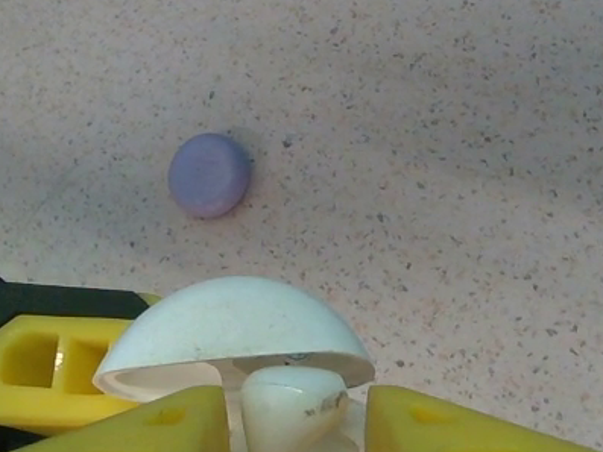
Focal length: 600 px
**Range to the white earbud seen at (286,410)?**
4 inches or so.

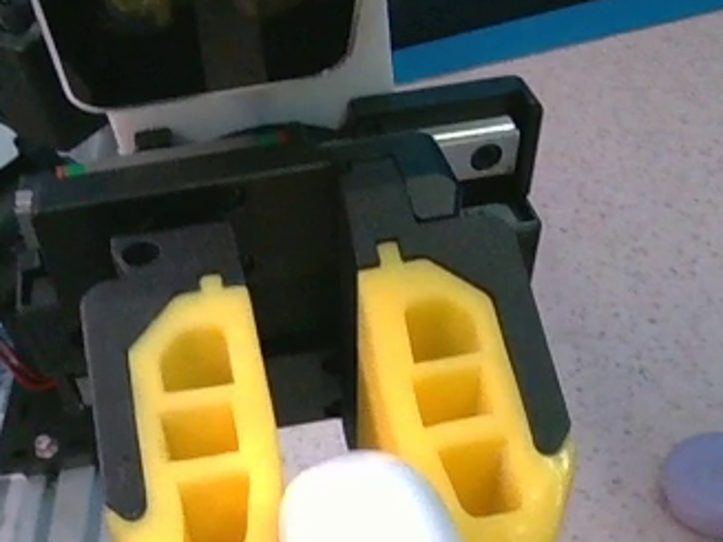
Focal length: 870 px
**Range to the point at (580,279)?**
20 inches or so.

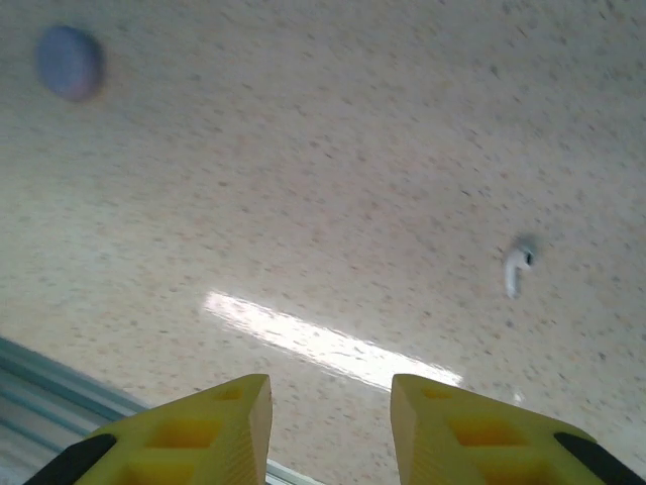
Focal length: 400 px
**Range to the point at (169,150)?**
11 inches or so.

